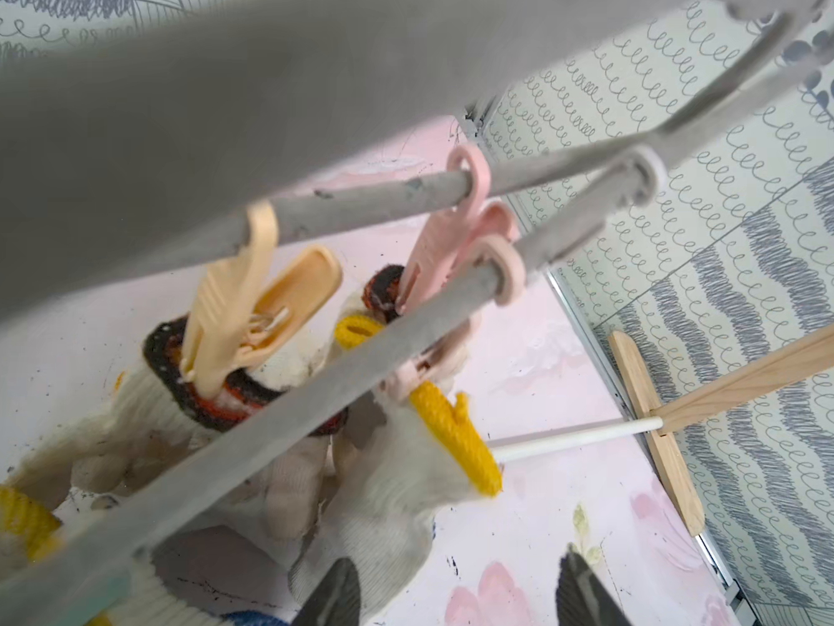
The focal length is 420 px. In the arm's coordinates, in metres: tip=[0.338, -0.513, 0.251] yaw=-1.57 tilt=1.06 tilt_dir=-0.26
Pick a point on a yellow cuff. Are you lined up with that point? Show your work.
Yellow cuff: pixel (458, 432)
Where the gripper would land if lowered vertically: (309, 599)
Gap right in the picture ≈ 0.009 m
Gap up in the picture ≈ 0.040 m
Picture right, in the arm's axes = (cos(yaw), sin(yaw)) = (cos(-1.57), sin(-1.57)) = (0.001, -1.000)
Picture up, in the arm's axes = (-sin(yaw), cos(yaw)) = (1.000, 0.001)
Move = gap right * picture right + gap up * picture up = 0.009 * (0.001, -1.000) + 0.040 * (1.000, 0.001) = (0.040, -0.009) m
Goal = tip + move = (0.338, -0.513) + (0.040, -0.009) = (0.378, -0.522) m
Length of the move = sqrt(0.040^2 + (-0.009)^2) = 0.041 m
Lined up (within 0.02 m)? 0.041 >= 0.02, so no
